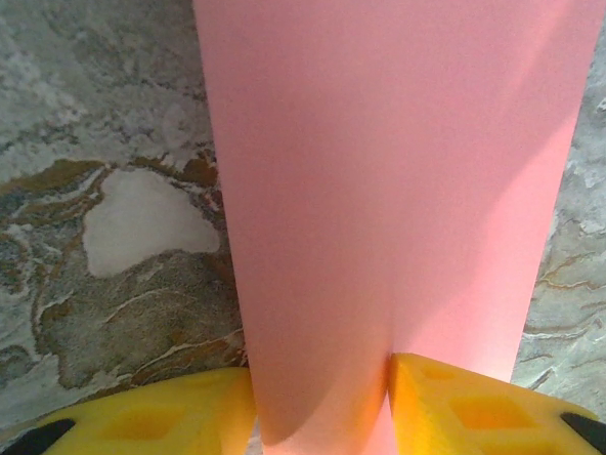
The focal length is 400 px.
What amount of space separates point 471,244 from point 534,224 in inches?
0.91

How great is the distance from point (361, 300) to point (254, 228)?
2.9 centimetres

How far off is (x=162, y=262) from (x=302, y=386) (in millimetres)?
41

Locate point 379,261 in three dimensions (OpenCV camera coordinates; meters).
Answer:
(0.016, 0.007, 0.083)

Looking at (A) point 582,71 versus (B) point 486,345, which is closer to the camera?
(A) point 582,71

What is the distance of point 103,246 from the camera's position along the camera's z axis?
0.065 meters

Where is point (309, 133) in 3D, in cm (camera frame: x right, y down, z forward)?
(0.1, -1.6, 6.7)

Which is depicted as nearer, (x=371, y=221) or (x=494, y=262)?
(x=371, y=221)

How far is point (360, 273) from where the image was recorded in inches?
3.22

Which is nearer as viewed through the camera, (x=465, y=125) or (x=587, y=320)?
(x=465, y=125)

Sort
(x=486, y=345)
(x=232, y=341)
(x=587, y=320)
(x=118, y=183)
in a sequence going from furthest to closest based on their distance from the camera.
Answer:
(x=587, y=320)
(x=486, y=345)
(x=232, y=341)
(x=118, y=183)

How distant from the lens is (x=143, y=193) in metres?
0.064

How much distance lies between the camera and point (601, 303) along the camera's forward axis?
0.142 meters

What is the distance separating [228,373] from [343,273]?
3.2cm

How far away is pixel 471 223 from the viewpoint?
9.2cm

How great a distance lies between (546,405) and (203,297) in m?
0.062

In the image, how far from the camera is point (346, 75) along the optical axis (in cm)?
6.6

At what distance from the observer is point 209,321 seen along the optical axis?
3.11 inches

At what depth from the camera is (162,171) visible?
0.210 ft

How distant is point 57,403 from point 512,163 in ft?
0.345

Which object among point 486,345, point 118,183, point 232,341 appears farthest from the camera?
point 486,345

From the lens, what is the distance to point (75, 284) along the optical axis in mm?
66

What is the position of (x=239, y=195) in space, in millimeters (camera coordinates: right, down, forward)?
(-11, -5, 68)
